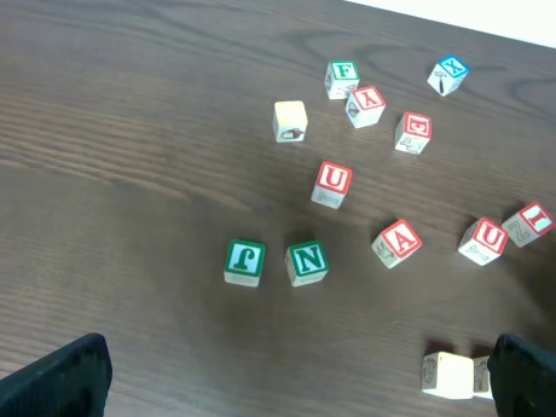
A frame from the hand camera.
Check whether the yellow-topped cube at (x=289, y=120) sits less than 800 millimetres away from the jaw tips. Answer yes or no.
yes
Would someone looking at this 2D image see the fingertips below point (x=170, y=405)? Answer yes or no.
no
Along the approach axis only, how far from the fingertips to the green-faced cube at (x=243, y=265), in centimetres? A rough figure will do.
20 centimetres
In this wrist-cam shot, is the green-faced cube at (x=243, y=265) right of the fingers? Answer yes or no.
no
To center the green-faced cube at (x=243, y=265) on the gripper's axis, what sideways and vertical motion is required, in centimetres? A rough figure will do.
4 centimetres left and 11 centimetres down
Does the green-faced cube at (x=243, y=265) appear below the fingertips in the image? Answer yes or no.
no
